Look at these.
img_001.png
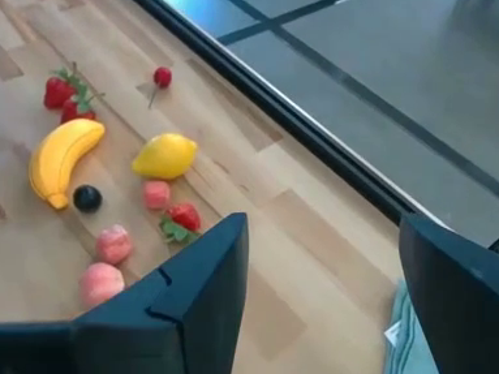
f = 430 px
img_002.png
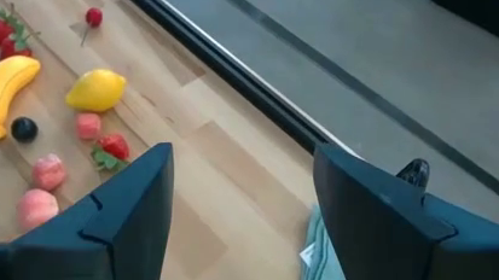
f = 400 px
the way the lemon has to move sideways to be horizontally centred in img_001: right.
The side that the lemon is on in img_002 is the left.
